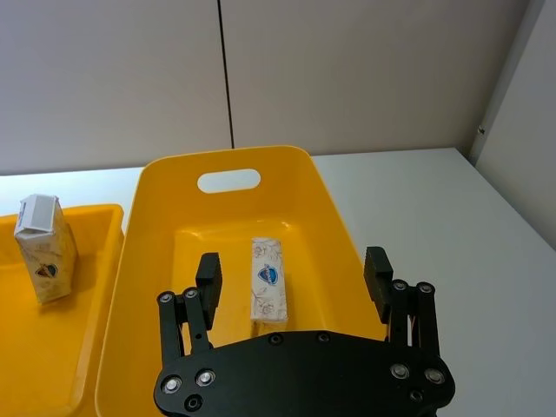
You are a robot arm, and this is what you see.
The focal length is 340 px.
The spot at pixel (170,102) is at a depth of 544 mm.
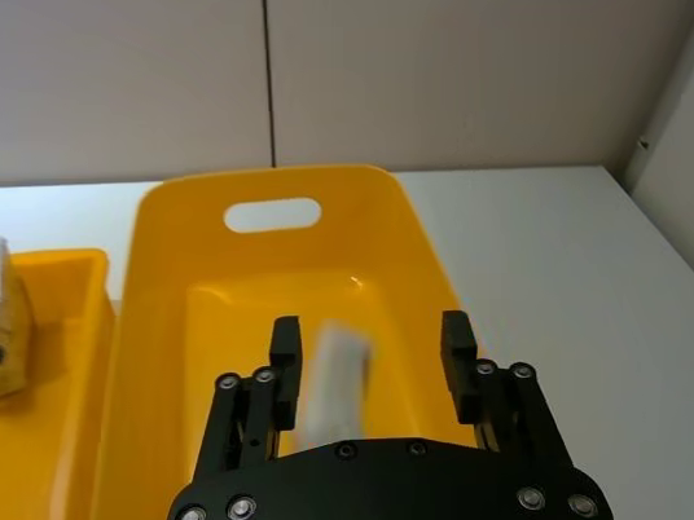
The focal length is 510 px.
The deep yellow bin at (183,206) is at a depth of 408 mm.
